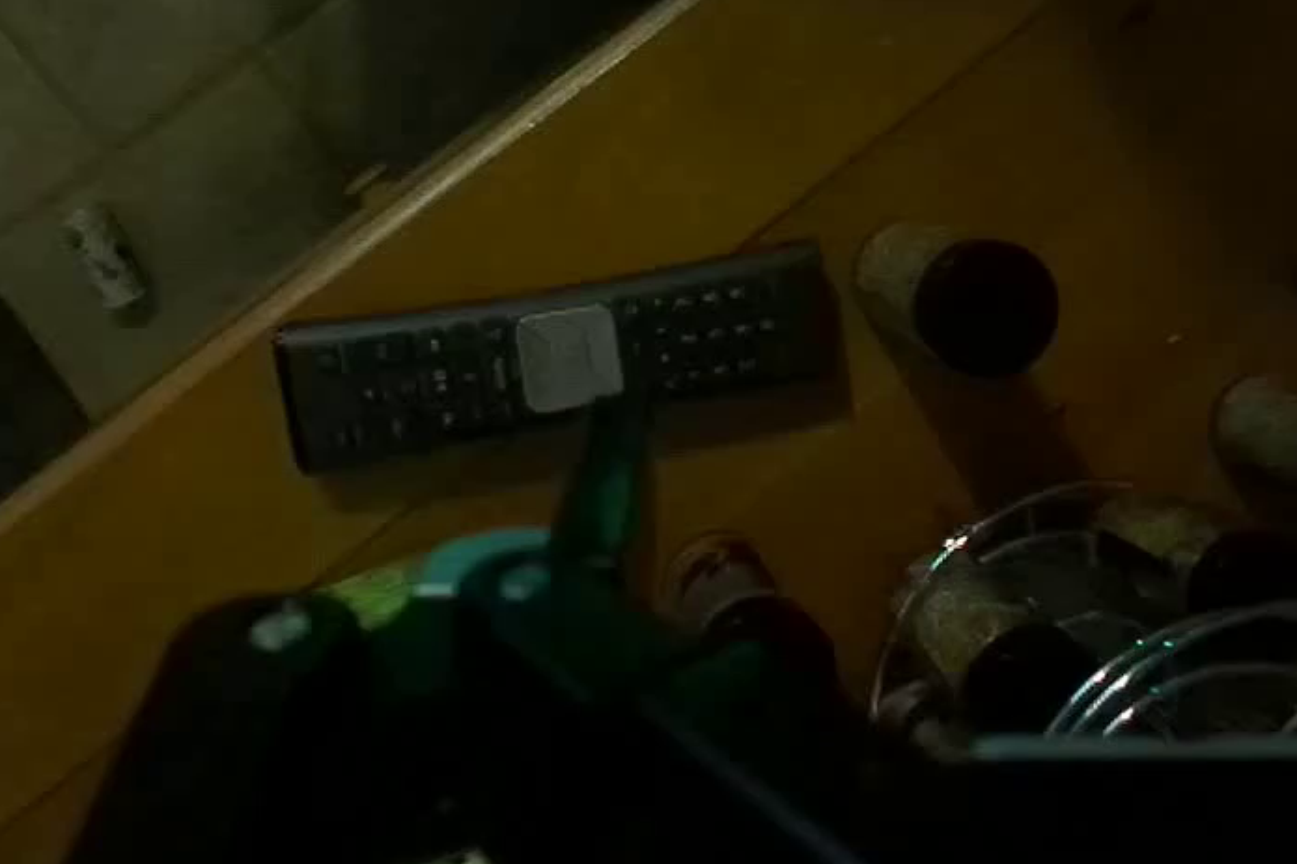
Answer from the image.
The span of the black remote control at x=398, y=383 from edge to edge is 4.2 cm.
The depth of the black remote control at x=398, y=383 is 46.5 cm.
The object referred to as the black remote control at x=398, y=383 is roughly 19.2 cm long.
